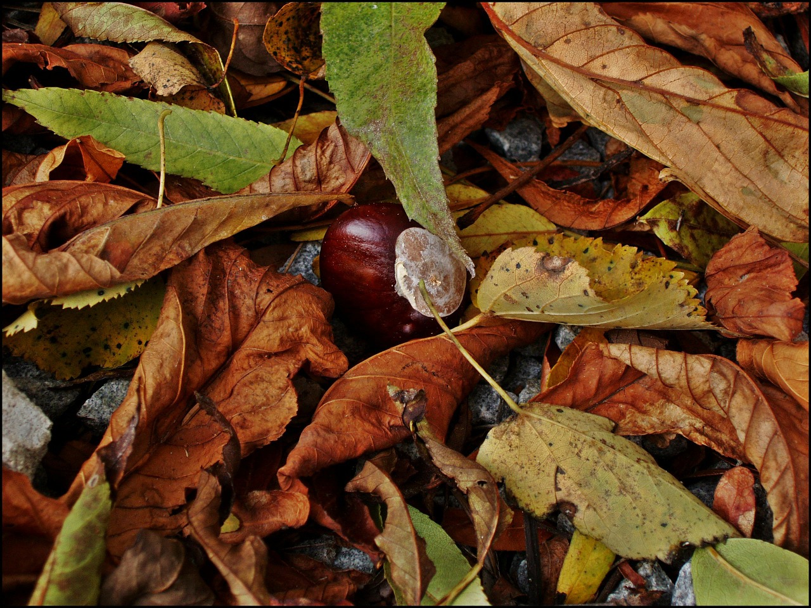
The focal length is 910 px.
the thin brown stick at [520, 180] z distance from camera (centimeters)	20.7
the withered leaf at [371, 402] distance from the thin brown stick at [520, 180] (centimeters)	6.5
true distance the horse chestnut at [388, 274] to the yellowish-green leaf at [598, 481] (centimeters)	5.8
depth to the crumpled leaf at [232, 370] (centimeters)	17.8
direct distance the crumpled leaf at [232, 370]–the gray stone at [518, 139] (centimeters)	9.0
